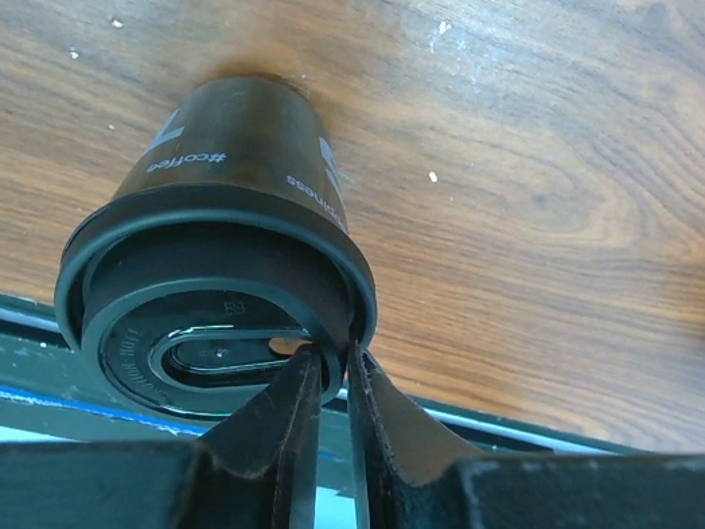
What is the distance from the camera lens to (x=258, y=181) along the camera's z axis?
13.6cm

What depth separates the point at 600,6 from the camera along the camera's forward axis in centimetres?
19.0

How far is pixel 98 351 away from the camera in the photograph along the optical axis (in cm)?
13.5

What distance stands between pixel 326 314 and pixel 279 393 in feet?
0.103

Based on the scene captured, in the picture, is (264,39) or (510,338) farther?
(510,338)

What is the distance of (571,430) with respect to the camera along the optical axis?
40.5 centimetres

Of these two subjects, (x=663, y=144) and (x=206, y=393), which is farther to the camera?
(x=663, y=144)

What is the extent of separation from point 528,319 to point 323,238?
213mm

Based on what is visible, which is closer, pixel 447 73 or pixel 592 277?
pixel 447 73

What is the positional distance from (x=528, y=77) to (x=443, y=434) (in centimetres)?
17.0

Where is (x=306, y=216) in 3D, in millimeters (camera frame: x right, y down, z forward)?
(-12, -12, 131)

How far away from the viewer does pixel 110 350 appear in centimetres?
13.8

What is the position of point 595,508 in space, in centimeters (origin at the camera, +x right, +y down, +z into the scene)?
(1.5, 1.5, 3.1)

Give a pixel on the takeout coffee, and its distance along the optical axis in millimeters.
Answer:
[240, 152], 146 millimeters

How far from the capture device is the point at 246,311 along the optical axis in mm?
137

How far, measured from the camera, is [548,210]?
0.254 metres

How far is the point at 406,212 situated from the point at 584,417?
24.5 cm

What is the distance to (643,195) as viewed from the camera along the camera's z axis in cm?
24.9
